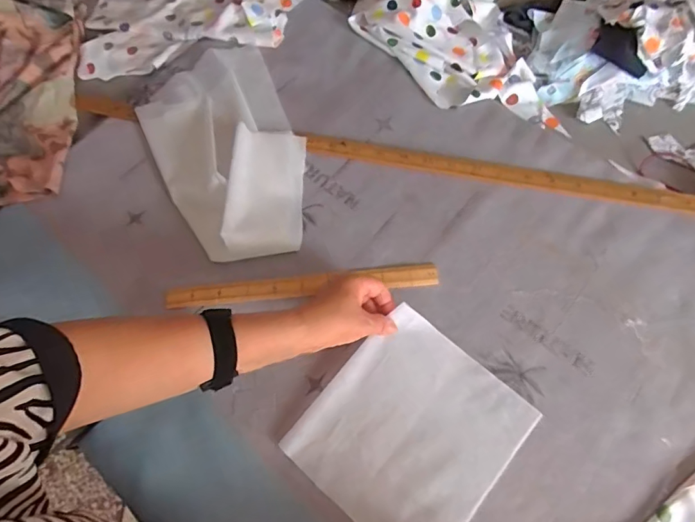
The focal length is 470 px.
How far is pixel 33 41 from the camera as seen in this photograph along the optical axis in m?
0.793

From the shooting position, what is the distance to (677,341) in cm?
52.7

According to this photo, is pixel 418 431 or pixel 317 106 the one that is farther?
pixel 317 106

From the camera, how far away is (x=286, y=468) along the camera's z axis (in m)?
0.509

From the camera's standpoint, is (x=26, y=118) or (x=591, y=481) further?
(x=26, y=118)

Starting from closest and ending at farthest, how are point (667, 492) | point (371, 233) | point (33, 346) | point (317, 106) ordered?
point (33, 346)
point (667, 492)
point (371, 233)
point (317, 106)

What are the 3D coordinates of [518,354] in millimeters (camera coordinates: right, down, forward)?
(192, 105, 529)

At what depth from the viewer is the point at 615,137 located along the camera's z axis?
2.204ft

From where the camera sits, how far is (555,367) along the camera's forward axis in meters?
0.522

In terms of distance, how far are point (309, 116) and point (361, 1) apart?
24.8 centimetres

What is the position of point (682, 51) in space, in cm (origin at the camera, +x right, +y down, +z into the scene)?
(47.1, -29.4, 66.2)

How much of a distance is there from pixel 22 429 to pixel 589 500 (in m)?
0.502

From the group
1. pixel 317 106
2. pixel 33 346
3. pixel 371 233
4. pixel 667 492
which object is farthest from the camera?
pixel 317 106

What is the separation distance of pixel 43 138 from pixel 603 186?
2.619 feet

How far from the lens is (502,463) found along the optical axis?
484 millimetres

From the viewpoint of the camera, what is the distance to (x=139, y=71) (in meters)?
0.755

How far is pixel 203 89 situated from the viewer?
713 mm

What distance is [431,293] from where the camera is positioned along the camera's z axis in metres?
0.565

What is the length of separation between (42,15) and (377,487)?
0.927m

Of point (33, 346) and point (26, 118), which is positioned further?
point (26, 118)

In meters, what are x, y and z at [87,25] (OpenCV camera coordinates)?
(-0.454, -0.412, 0.823)

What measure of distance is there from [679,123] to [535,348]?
42.5cm

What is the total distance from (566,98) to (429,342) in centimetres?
44.5
